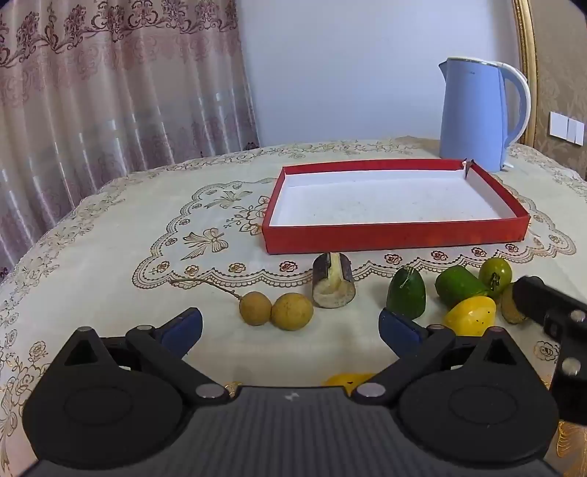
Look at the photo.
is the yellow fruit near [292, 310] left or right of the blue kettle in this picture?
Left
Is the yellow fruit near [292, 310] to the left or right of the red box near [429, 174] in the image?
Left
Seen from the camera, does the yellow fruit near [292, 310] appear closer or farther than the red box near [429, 174]?
Closer
The blue kettle is fixed in place. Closer to the camera or farther from it: which way does the yellow fruit near [292, 310] have to go to reach it?
Farther
Given a maximum jaw aperture of 10 mm, is the yellow fruit near [292, 310] too wide to be grasped between the jaws?
Yes
The direction from the yellow fruit near [292, 310] to the blue kettle in the image: down or up?
Up
